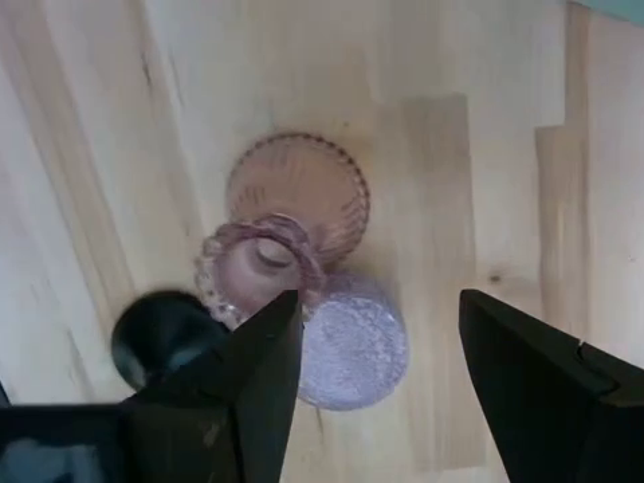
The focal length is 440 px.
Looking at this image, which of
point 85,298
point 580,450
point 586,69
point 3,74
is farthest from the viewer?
point 85,298

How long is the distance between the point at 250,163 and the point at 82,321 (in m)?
0.132

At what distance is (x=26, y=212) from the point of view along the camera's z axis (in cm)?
23.0

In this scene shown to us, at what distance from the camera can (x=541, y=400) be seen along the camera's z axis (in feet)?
0.232

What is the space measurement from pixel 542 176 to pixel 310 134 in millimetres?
112

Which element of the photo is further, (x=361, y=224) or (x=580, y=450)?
(x=361, y=224)

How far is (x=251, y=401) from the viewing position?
0.065 metres

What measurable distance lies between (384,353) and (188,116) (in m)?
0.143

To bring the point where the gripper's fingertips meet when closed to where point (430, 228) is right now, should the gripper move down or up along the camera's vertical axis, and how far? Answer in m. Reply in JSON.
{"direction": "up", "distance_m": 0.025}

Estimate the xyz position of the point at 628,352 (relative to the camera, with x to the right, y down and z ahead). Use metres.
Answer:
(0.169, 0.061, 0.230)

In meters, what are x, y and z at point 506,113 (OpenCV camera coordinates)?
(0.084, -0.059, 0.195)

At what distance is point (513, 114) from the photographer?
0.640 feet

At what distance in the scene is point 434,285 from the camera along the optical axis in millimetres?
227

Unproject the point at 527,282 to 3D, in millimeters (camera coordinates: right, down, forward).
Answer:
(107, 21, 221)

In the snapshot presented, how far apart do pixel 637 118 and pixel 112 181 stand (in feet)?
0.822

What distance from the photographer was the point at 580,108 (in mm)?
191

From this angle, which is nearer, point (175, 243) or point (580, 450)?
point (580, 450)

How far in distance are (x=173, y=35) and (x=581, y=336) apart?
0.252 m

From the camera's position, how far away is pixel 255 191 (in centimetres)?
21.6

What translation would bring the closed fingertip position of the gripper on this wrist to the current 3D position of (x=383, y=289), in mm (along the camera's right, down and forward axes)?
(14, 6, 119)

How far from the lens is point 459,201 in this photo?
210mm

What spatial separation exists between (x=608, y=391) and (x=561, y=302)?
186 millimetres

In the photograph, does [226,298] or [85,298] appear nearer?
[226,298]

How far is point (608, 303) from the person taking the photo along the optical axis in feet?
0.726

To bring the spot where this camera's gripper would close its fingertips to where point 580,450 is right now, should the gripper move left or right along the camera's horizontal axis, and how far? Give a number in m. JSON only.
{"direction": "right", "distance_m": 0.020}

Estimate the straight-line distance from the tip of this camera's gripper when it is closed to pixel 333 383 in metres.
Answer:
0.112

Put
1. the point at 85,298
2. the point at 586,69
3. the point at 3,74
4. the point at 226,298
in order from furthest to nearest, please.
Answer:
the point at 85,298, the point at 3,74, the point at 586,69, the point at 226,298
